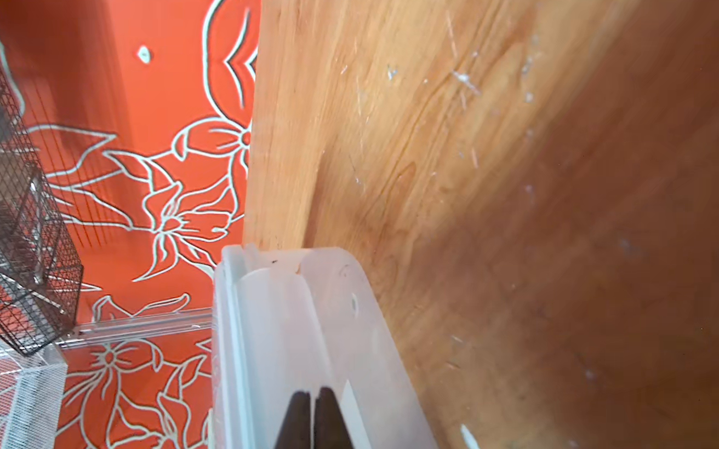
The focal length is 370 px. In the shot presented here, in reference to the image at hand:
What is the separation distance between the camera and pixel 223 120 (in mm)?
508

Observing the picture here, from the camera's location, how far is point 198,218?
2.097 ft

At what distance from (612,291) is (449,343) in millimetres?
56

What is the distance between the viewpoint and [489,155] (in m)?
0.102

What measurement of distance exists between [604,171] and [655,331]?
0.027m

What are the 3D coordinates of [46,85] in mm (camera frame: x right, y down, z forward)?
(-379, -158, 392)

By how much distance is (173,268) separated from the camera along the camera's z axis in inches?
28.25

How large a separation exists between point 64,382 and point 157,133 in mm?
589

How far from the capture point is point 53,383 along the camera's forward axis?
2.173 feet

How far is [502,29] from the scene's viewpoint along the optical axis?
0.307 feet

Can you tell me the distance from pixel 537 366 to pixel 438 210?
48mm

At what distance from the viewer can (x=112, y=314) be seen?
2.504 ft

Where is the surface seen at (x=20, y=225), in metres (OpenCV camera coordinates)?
(-0.399, 0.002, 0.387)

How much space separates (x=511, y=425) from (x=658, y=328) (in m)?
0.046

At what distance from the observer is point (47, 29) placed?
353mm

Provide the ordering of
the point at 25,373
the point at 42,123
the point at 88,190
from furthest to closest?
1. the point at 25,373
2. the point at 88,190
3. the point at 42,123

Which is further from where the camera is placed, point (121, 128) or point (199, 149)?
point (199, 149)

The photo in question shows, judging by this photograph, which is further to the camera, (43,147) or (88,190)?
(88,190)

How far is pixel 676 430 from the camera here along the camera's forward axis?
2.75 inches

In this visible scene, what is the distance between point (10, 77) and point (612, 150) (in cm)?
56.5

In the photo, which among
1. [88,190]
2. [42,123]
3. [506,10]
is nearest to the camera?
[506,10]

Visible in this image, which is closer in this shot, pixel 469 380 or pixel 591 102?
pixel 591 102

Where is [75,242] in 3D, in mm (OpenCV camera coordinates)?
(-493, 28, 584)
